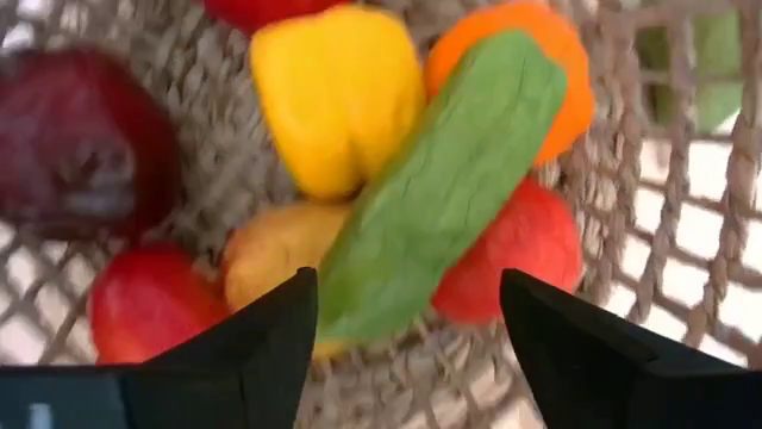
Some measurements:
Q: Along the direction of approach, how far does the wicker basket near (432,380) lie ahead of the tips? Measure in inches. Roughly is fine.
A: about 4 in
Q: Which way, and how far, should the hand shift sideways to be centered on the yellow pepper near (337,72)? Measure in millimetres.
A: left 27 mm
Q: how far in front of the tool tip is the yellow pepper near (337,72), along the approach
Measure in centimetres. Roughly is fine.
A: about 7 cm
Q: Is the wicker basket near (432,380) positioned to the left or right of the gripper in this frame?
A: right
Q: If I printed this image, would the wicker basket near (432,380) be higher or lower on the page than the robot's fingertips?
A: lower
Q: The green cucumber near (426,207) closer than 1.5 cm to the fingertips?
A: no
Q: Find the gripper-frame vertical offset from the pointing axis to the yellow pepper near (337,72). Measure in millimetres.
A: up 56 mm
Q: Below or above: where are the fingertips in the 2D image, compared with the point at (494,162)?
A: below
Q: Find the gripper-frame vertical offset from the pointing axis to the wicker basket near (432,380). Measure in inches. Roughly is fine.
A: down 5 in
